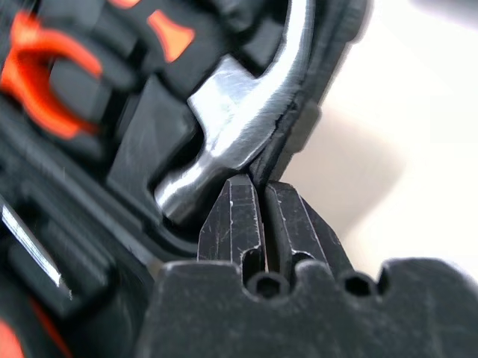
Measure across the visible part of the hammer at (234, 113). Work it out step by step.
True size ≈ 8.6 cm
Opposite edges: (156, 203), (314, 23)
Apparent size = sqrt((314 - 156)^2 + (203 - 23)^2) = 240 px
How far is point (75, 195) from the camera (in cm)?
13.2
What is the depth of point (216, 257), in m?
0.064
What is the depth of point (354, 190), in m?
0.169
